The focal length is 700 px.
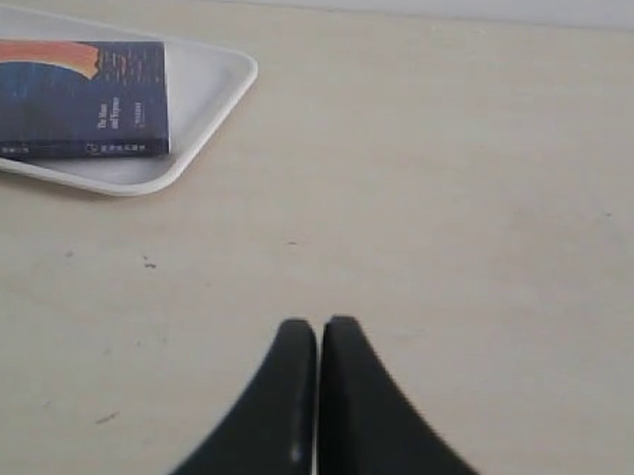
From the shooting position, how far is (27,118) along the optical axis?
44.3 cm

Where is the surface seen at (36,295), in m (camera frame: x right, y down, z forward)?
(-0.140, 0.029, 0.360)

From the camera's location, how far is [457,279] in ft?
1.263

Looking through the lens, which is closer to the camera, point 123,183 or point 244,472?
point 244,472

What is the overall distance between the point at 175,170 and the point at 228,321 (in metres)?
0.123

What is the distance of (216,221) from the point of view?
0.411m

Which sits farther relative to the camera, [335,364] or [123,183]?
[123,183]

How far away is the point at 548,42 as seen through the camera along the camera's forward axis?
2.039ft

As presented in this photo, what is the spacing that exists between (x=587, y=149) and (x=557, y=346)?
0.192 m

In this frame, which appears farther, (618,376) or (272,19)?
(272,19)

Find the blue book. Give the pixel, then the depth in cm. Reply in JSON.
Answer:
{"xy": [13, 96], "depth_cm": 46.1}

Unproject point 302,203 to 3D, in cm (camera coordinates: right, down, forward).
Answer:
(-0.9, -2.0, 42.6)

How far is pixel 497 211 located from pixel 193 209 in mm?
184

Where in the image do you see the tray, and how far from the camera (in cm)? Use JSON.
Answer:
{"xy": [206, 82], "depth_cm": 52.9}

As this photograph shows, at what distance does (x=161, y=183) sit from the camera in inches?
16.71

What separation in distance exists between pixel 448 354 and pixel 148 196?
0.653 ft

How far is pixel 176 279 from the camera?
0.374m

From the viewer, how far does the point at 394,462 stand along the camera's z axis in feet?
0.254

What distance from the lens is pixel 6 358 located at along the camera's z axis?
1.087 ft
